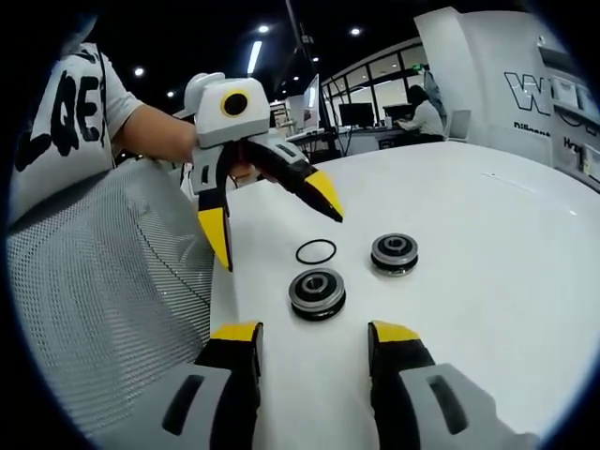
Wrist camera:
Prompt: How far should the jaws open to grab the small metal wheel at (317,292)? I need it in inches.
Response: 1.6

